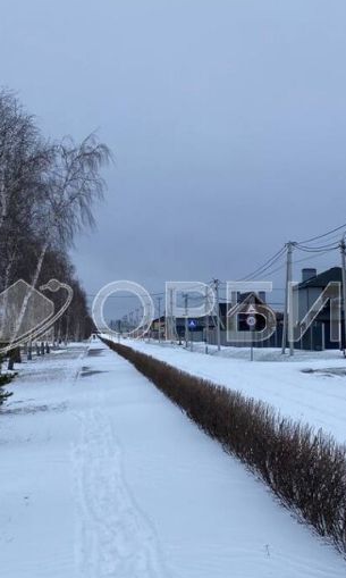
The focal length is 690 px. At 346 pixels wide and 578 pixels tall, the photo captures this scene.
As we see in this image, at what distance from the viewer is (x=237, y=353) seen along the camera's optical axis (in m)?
46.1

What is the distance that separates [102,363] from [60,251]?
7.95m

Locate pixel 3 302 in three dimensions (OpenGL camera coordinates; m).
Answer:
(-6.36, -0.51, -26.62)

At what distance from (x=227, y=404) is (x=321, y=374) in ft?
51.5

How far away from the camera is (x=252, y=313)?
39188 millimetres

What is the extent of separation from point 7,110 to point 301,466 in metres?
20.8

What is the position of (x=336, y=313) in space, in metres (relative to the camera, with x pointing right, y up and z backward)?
(11.71, -1.80, -49.08)

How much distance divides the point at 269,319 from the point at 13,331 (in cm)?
3290

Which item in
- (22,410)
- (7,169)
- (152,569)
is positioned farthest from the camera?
(7,169)

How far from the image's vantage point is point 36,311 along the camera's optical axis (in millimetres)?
34172

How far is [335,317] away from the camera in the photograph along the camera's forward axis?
4897cm

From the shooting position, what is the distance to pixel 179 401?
1412cm

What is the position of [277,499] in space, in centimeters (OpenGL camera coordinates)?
(106, -213, -701)

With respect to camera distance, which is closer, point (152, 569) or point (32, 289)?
point (152, 569)

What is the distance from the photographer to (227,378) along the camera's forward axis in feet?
75.4

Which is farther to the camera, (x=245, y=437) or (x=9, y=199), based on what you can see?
(x=9, y=199)

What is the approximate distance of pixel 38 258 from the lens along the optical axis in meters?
30.3

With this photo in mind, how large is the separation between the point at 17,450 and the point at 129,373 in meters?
18.6

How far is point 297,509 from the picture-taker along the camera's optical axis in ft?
21.0

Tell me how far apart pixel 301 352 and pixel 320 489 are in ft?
113

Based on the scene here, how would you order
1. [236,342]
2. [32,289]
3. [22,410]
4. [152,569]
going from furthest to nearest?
1. [236,342]
2. [32,289]
3. [22,410]
4. [152,569]
